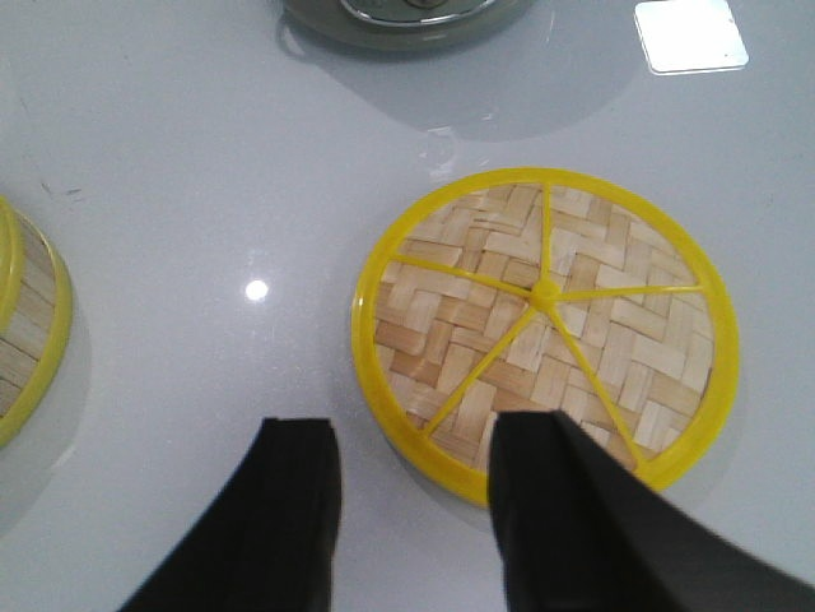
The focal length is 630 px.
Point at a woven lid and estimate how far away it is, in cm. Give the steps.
Location: (527, 287)
Edge pixels: (355, 348), (734, 315)
Size in pixels = √((734 - 355)² + (348 - 315)²) = 380 px
Physical size ≈ 21.8 cm
Distance = focal length × physical size / size in pixels = 630 × 21.8 / 380 = 36.1 cm
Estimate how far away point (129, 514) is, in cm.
34.6
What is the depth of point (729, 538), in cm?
32.5
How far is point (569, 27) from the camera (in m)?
0.51
